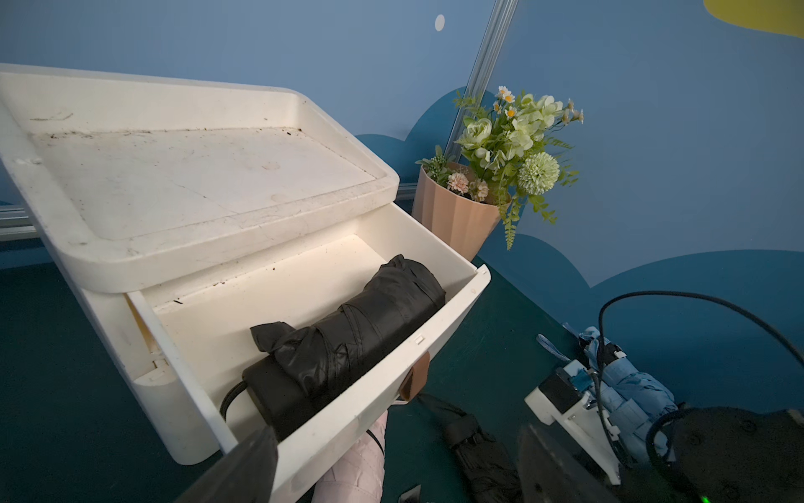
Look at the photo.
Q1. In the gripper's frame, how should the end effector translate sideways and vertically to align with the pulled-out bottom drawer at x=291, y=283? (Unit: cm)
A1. left by 10.1, down by 4.6

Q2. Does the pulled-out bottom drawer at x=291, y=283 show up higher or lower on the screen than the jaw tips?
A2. higher

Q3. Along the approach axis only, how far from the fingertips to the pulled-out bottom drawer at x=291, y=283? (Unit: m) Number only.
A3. 0.171

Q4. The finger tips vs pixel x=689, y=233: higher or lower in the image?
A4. lower

